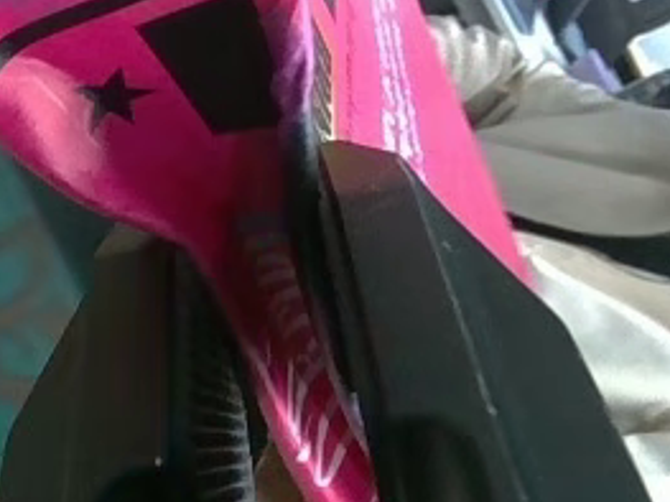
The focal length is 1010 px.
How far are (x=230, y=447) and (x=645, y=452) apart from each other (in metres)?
0.710

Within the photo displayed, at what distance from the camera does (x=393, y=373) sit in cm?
6.7

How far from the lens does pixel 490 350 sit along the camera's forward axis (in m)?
0.069

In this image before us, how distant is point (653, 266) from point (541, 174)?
0.406 ft

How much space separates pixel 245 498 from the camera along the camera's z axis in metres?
0.080

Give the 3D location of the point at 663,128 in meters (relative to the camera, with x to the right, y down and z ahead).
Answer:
(0.295, -0.114, 0.959)

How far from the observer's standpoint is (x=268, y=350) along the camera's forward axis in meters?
0.085

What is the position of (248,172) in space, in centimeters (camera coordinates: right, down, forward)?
(-0.7, -0.6, 7.7)

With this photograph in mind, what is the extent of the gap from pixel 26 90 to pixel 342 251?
26 millimetres

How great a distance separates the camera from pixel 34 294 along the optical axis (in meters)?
0.163

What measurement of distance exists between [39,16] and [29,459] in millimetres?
30

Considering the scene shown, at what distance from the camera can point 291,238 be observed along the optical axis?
0.269 ft

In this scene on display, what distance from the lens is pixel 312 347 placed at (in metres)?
0.088

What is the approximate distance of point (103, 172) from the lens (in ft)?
0.234

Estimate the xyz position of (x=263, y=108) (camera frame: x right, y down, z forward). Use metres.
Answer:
(-0.005, -0.011, 0.073)

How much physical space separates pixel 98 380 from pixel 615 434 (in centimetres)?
3.4

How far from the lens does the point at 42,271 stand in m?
0.162
